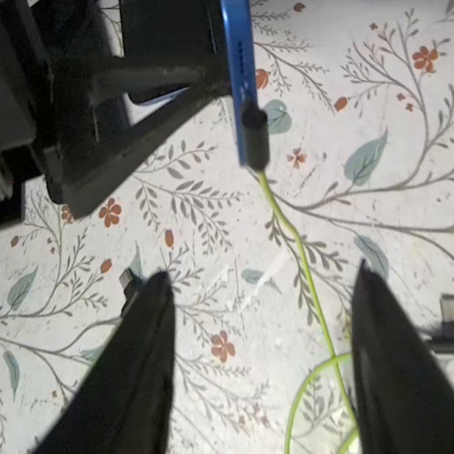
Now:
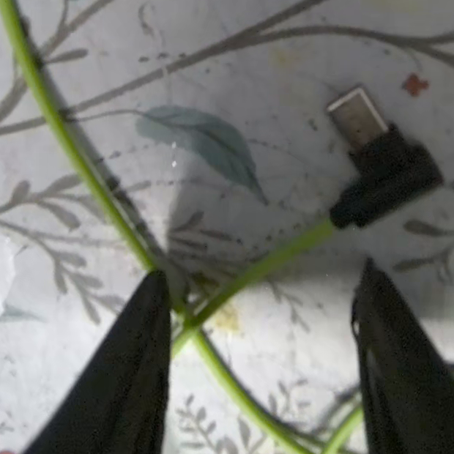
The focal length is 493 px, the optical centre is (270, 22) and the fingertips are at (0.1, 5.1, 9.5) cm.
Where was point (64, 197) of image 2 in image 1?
[315, 249]
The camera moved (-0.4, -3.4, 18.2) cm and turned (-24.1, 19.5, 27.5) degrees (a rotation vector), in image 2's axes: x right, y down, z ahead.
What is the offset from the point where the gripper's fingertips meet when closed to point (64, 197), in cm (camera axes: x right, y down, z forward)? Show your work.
Same point in image 1: (315, 249)
Lens distortion: small, but non-square pixels can throw off triangulation
Estimated depth: about 9.7 cm
Right of the camera: about -4.0 cm
Down from the camera: about 3.2 cm
From the fingertips = (right, down, depth) - fingertips = (-4.0, 3.2, 9.7) - (0.1, 5.1, 9.5) = (-4.1, -1.9, 0.2) cm
Would the fingertips close on that exact spot? maybe
